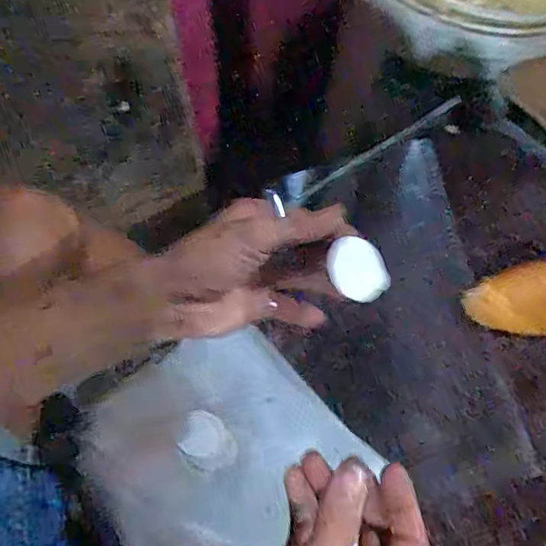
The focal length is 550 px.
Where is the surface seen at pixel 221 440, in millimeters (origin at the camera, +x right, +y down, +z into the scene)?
(-45, 145, 479)

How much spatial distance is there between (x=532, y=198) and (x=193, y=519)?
0.529 metres

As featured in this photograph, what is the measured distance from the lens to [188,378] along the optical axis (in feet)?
1.561

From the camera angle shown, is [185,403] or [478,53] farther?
[478,53]

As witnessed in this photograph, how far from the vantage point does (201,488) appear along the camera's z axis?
0.479 m

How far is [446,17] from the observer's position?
2.097ft

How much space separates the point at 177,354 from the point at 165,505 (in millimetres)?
130

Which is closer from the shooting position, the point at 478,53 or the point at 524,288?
the point at 524,288

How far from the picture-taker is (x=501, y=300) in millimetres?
493

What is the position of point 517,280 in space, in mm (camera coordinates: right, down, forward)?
(219, 7, 487)

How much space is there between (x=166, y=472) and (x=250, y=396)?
9.6 cm

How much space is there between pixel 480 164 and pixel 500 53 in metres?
0.137

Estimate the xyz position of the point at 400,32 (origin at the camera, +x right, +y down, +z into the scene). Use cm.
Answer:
(15.5, -29.4, 65.9)

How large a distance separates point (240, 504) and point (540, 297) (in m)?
0.322

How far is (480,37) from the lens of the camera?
65.7cm

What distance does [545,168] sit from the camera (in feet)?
2.172

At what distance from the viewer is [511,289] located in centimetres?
48.9

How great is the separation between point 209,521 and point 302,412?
12.2 centimetres

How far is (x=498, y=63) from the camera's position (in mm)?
677

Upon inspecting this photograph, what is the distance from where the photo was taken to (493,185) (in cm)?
69.1

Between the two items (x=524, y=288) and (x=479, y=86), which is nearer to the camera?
(x=524, y=288)
